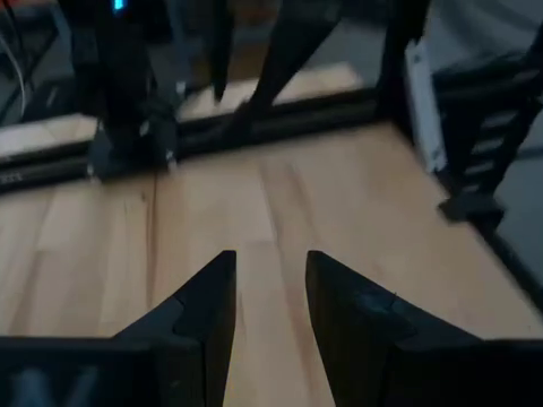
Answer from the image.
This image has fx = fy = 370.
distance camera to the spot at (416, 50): 18.1 inches
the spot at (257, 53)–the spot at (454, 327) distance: 84.1 inches
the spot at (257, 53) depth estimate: 79.7 inches
